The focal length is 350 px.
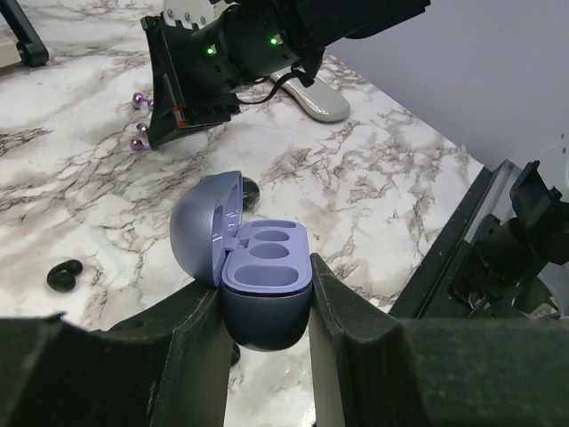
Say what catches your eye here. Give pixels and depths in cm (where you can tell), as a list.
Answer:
- marble table (373, 205): 45.8 cm
- lilac charging case (268, 258)

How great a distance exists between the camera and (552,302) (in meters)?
0.45

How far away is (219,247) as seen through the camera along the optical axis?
0.10 metres

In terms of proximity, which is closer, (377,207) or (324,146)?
(377,207)

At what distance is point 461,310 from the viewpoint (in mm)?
394

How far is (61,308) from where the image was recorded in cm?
25.9

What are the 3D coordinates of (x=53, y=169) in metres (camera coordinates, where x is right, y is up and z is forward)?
(-0.224, 0.046, 0.331)

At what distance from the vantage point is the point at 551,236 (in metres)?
0.35

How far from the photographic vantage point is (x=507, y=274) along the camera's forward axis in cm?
41.9

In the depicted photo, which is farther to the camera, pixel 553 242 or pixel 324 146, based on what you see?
pixel 324 146

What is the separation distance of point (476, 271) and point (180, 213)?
431mm

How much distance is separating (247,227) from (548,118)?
26.38 inches

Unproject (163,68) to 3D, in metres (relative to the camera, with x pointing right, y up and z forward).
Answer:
(-0.110, 0.132, 0.308)

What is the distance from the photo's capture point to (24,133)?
1.128 ft

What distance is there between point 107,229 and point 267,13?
224 millimetres

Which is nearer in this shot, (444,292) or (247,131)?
(444,292)

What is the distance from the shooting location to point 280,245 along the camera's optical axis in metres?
0.12

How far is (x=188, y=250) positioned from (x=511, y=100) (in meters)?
0.70
